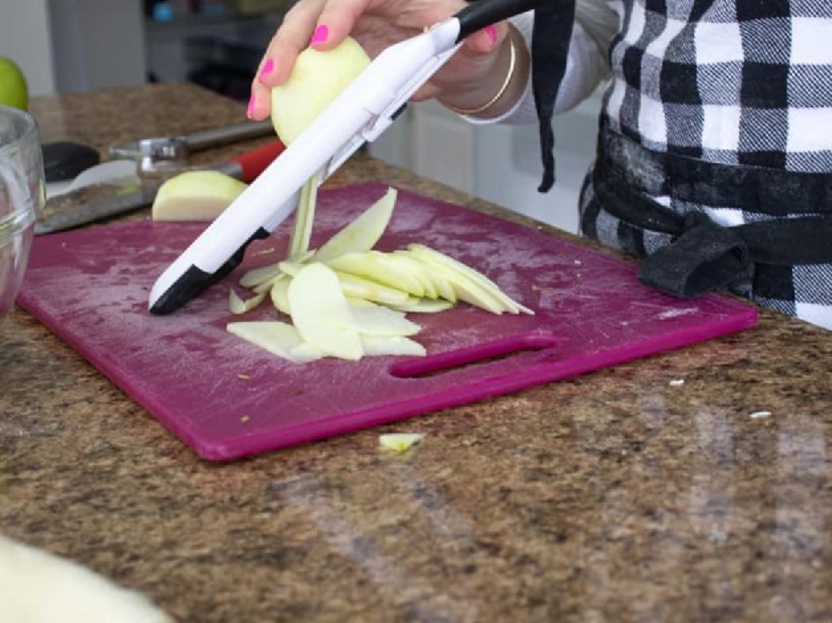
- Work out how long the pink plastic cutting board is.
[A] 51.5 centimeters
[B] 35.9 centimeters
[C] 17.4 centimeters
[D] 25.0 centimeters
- [B] 35.9 centimeters
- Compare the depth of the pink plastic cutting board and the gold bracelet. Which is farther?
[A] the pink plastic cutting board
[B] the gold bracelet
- [B] the gold bracelet
